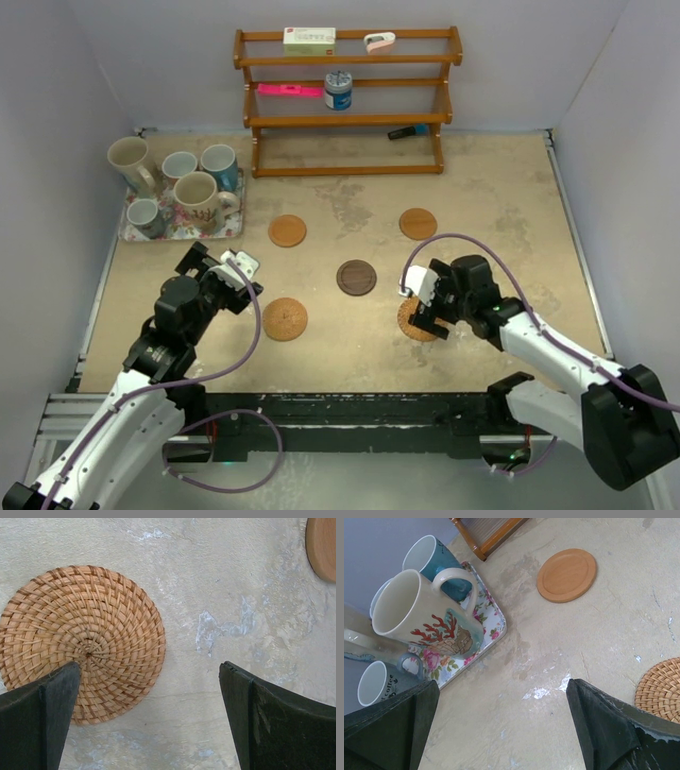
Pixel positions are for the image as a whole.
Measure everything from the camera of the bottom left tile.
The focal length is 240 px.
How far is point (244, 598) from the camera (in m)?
0.193
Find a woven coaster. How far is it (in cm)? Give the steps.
Pixel: (85, 627)
Opposite edges: (7, 603), (156, 678)
Span in pixels = sqrt((156 - 7)^2 + (678 - 603)^2) = 167 px
Real span ≈ 10.7 cm
Distance = focal length * real span / span in pixels = 240 * 10.7 / 167 = 15.4 cm
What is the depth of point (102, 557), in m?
0.149
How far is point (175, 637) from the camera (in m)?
0.179
